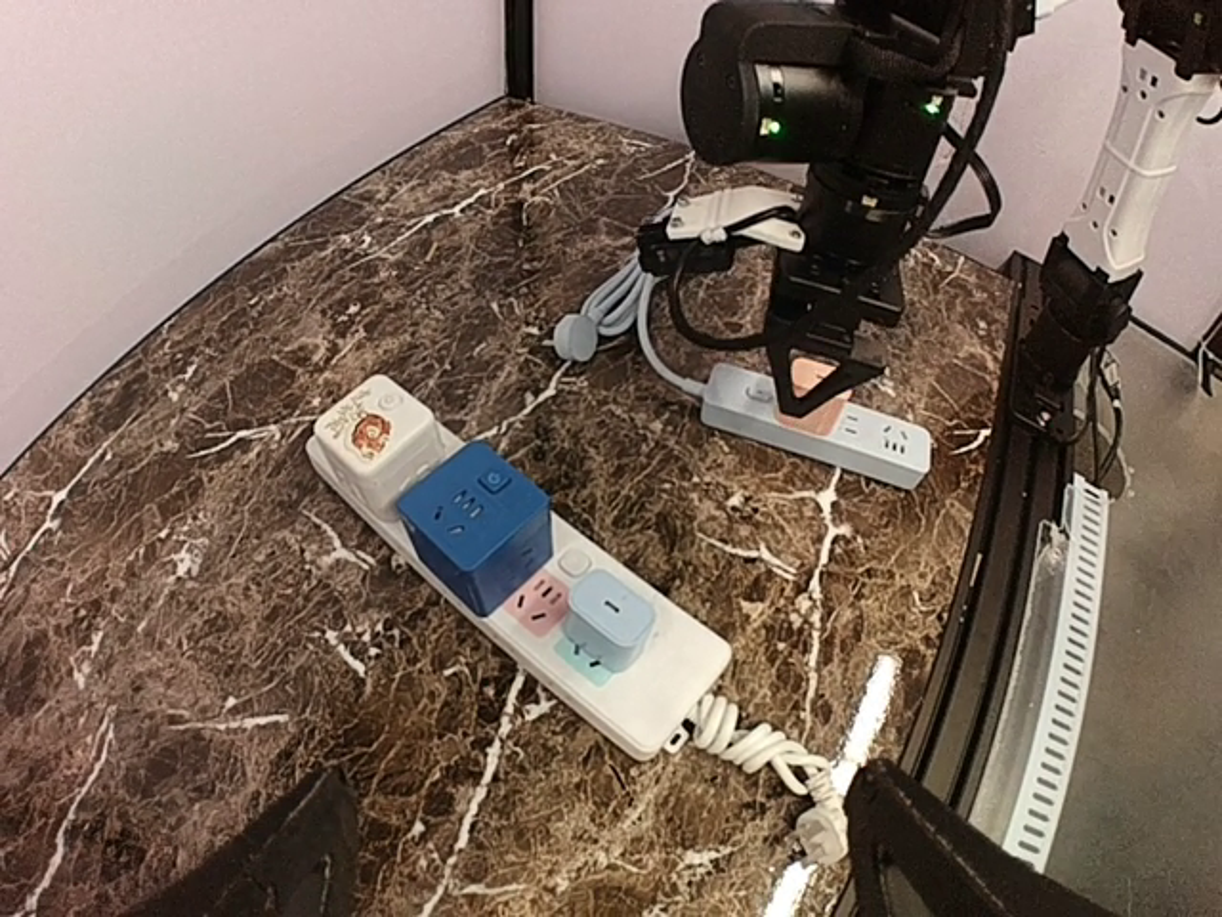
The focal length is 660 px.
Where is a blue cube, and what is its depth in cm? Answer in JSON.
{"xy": [480, 518], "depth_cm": 32.1}
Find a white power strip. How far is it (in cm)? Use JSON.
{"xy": [659, 698], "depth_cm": 32.8}
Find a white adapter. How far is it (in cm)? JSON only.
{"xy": [367, 436], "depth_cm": 34.9}
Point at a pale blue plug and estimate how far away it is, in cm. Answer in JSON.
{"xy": [611, 616], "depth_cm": 31.0}
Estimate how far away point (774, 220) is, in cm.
32.5
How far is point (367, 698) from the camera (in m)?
0.349
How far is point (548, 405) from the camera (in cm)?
48.3
